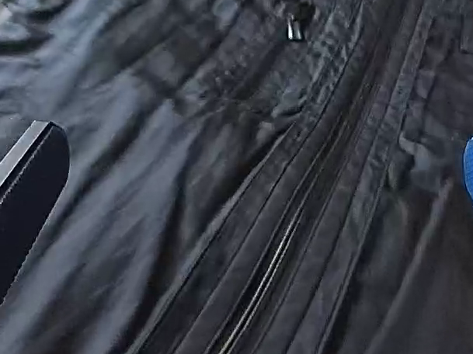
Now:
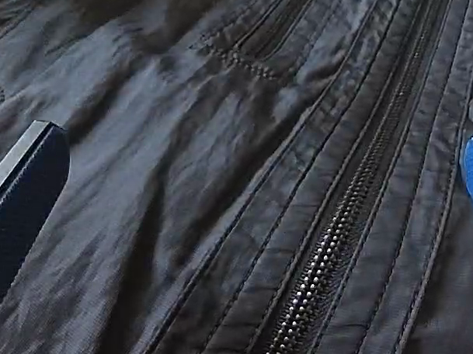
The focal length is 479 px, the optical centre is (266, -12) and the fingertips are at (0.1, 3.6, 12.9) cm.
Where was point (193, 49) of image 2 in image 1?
[195, 93]
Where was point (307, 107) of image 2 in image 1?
[280, 135]
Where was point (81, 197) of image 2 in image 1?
[121, 200]
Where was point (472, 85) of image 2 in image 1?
[402, 121]
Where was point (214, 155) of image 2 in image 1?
[217, 165]
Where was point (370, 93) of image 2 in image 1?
[325, 125]
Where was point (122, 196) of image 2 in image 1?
[154, 195]
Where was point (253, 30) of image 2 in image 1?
[238, 80]
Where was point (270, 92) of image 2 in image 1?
[254, 123]
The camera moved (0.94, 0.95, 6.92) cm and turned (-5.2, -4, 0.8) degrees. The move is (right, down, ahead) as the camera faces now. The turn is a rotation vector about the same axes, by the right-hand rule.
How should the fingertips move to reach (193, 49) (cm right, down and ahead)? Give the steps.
Same point in image 1: (195, 93)
Lens distortion: small
Corrected for the turn = (195, 93) rotated by (5.2, 4, -0.8) degrees = (231, 48)
Shift in x = 231 - 193 = 38 px
Pixels from centre = 231 - 266 = -35 px
Depth = (focal length * move right - pixels from centre * move ahead) / shift = (479 * 0.94 - (-35) * 6.92) / 38 = (450.26 - (-242.2)) / 38 = 692.46 / 38 = 18.2 cm
Right of the camera = (x - centre x) * depth / focal length = (193 - 266) * 18.2 / 479 = -2.8 cm
Down from the camera = (y - centre y) * depth / focal length = (49 - (-12)) * 18.2 / 479 = 2.3 cm
Offset = (right, down, depth) - fingertips = (-2.8, 2.3, 18.2) - (0.1, 3.6, 12.9) = (-2.9, -1.3, 5.3) cm
Between the fingers? no
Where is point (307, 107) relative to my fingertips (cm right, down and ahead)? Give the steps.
Same point in image 1: (280, 135)
Lens distortion: too large to triangulate
Depth by eye ~ 16.7 cm
Right of the camera ~ 1.4 cm
Down from the camera ~ 4.3 cm
Offset = (right, down, depth) - fingertips = (1.4, 4.3, 16.7) - (0.1, 3.6, 12.9) = (1.3, 0.7, 3.8) cm
Between the fingers? no
